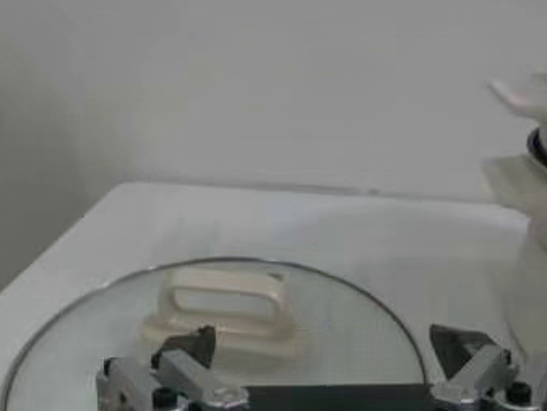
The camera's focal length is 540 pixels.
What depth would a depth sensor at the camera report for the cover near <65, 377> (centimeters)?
36.2
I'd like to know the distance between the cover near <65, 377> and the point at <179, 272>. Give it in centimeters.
10.4
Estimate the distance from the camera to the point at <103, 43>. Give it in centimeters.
63.5
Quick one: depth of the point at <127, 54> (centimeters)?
63.6
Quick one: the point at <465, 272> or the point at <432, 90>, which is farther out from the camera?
point at <432, 90>
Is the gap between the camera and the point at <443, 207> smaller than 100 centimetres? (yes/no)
yes
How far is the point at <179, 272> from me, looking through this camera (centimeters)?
36.3
